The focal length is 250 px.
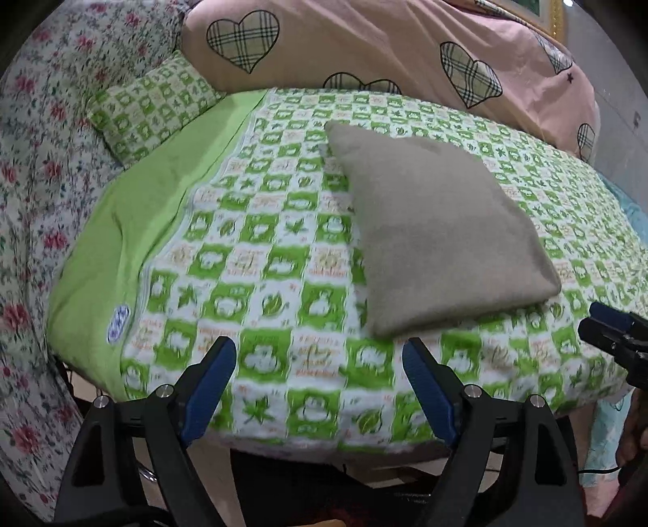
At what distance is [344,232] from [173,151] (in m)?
0.42

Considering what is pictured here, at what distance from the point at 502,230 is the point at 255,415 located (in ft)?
0.99

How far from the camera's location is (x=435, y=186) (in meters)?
0.26

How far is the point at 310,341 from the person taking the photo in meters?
0.19

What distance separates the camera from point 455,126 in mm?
466

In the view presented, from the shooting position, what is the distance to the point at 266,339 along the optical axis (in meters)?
0.19

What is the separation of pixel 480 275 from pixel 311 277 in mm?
160

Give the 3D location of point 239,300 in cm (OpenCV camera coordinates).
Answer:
(-7.2, 2.7, 21.6)

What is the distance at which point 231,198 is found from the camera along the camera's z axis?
0.30 metres

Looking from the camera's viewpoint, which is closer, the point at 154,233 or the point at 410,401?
the point at 410,401

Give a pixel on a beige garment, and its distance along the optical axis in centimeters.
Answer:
[438, 226], 22.0 centimeters

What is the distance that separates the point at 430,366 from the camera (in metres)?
0.09

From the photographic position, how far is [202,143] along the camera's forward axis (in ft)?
1.40

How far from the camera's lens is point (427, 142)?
34.0 cm

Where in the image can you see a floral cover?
[36,161]

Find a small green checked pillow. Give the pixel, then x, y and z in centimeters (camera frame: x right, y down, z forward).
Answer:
(149,106), at (-39.9, -38.9, 38.8)

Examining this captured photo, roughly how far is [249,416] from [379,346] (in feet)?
0.39

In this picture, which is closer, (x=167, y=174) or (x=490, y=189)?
(x=490, y=189)

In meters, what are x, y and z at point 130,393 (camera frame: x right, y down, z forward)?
(-0.170, 0.110, 0.156)

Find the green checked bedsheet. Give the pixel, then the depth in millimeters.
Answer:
(259, 259), 249 millimeters

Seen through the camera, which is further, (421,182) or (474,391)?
(421,182)
